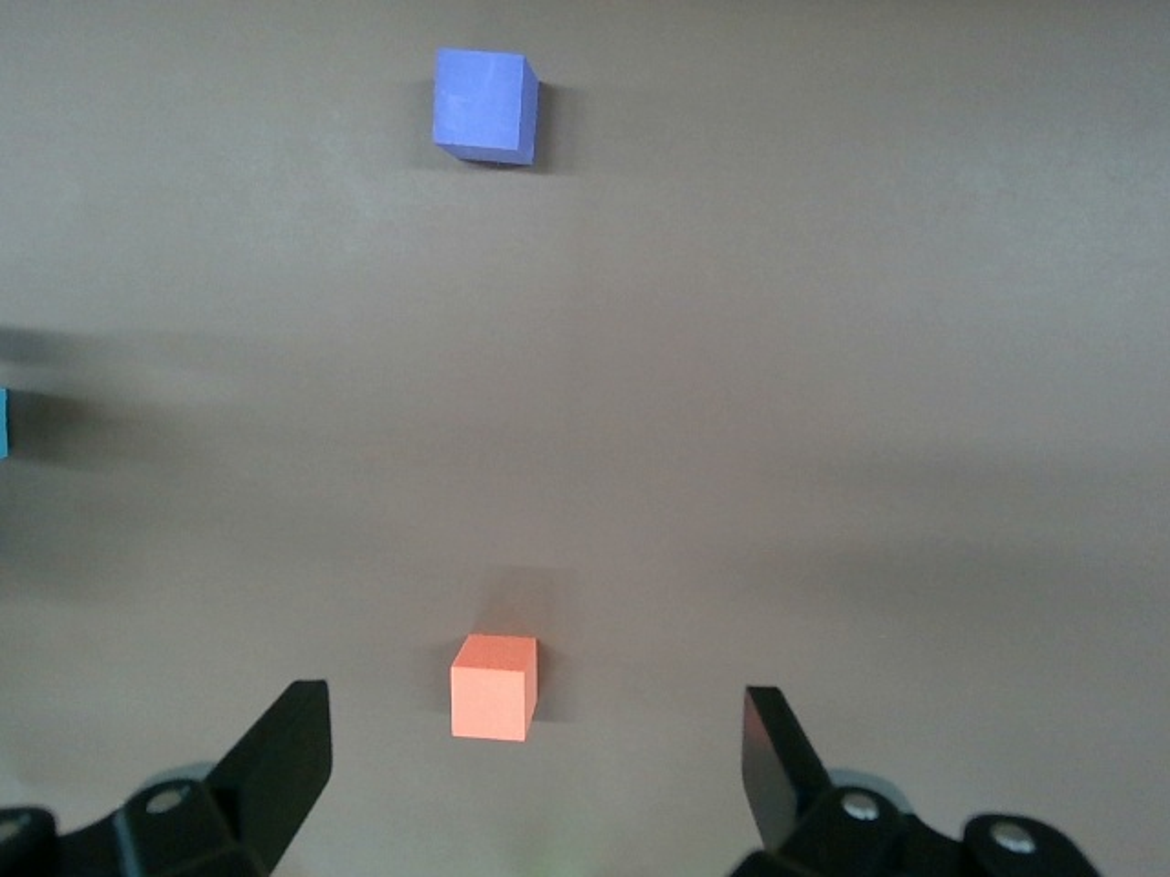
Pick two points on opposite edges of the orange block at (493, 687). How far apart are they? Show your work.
Physical size ≈ 8.2 cm
Endpoints: (493, 636), (493, 739)
Apparent size = 739 − 636 = 103 px
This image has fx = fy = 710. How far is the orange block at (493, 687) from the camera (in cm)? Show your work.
Depth = focal length × physical size / apparent size = 710 × 8.2 / 103 = 56.5 cm
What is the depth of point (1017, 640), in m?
0.582
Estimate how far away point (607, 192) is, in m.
0.536
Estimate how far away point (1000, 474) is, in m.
0.555
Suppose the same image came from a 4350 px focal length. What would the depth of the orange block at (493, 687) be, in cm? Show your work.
Depth = focal length × physical size / apparent size = 4350 × 8.2 / 103 = 346.3 cm
